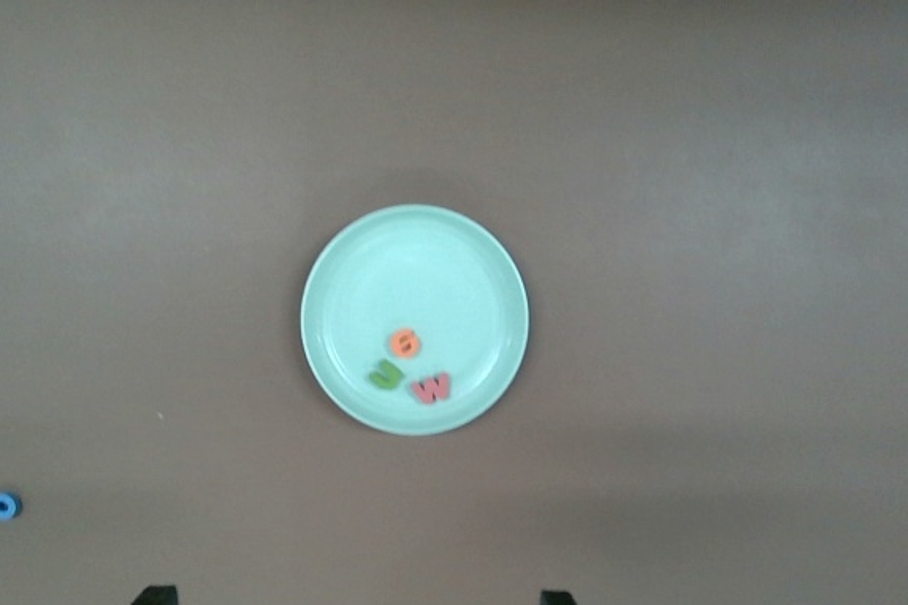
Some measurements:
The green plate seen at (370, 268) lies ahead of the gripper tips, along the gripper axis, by 0.397 m.
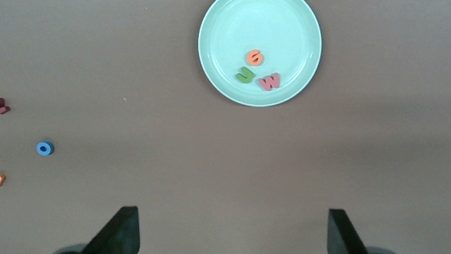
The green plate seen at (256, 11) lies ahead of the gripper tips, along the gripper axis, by 0.382 m.
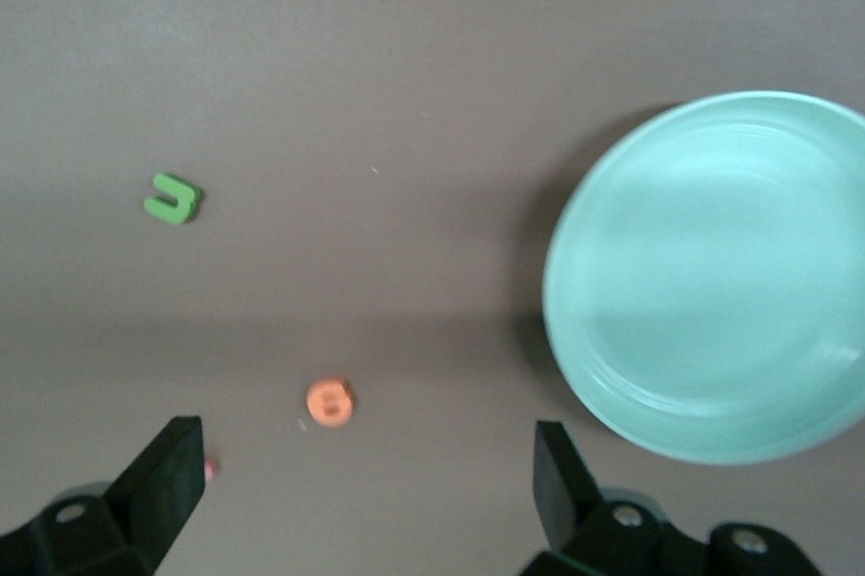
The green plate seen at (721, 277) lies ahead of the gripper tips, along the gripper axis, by 0.145 m.
